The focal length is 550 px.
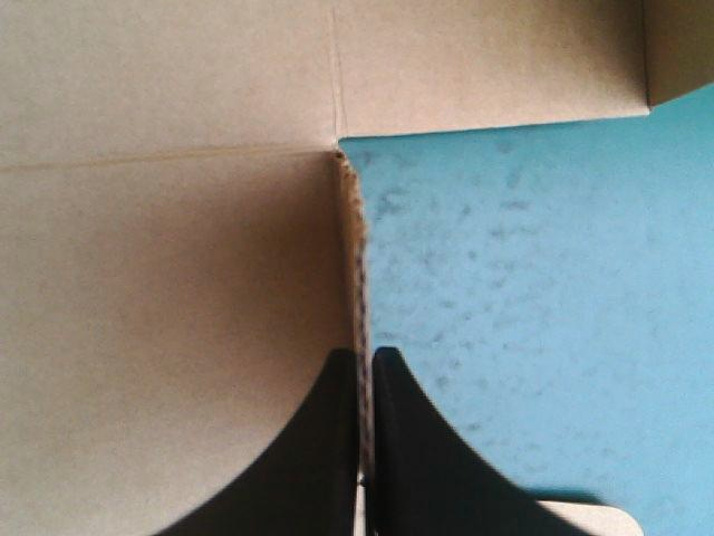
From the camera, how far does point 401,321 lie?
0.173 meters

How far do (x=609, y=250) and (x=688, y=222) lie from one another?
0.040 metres

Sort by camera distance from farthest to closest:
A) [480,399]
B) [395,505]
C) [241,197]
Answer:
[480,399] → [241,197] → [395,505]

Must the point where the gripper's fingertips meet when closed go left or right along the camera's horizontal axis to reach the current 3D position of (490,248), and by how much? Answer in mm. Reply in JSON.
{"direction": "right", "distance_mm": 44}

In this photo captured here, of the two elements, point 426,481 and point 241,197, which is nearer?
point 426,481

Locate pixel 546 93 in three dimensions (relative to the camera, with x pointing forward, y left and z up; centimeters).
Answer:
(18.8, -6.5, 5.0)

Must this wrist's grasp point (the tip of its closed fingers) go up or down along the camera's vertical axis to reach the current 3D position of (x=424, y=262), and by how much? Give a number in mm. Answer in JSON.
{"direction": "up", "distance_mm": 25}

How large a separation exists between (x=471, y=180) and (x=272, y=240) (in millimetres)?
68

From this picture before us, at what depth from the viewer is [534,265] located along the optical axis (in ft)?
0.627

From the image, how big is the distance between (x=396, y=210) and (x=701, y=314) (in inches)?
5.46

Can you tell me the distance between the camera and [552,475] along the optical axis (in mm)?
197

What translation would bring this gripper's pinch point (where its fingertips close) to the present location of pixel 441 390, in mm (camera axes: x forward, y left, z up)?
(57, -27, -16)

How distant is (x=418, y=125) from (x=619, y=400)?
12.8cm

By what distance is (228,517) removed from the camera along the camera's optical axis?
62mm

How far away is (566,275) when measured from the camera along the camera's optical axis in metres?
0.196

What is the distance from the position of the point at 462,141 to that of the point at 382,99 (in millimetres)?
31

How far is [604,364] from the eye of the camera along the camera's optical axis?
20.4 centimetres

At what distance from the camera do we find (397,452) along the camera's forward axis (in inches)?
3.10

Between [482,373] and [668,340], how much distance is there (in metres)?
0.084

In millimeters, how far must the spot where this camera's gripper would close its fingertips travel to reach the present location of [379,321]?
50

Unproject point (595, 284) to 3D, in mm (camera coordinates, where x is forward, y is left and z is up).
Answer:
(201, -87, -15)

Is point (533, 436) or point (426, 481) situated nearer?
point (426, 481)

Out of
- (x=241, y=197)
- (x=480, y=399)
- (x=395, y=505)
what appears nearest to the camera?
(x=395, y=505)

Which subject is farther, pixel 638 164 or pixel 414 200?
pixel 638 164

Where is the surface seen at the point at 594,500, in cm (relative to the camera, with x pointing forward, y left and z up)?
(20.5, -8.8, -9.5)

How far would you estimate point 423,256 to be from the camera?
175 mm

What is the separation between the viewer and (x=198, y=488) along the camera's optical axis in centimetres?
15.4
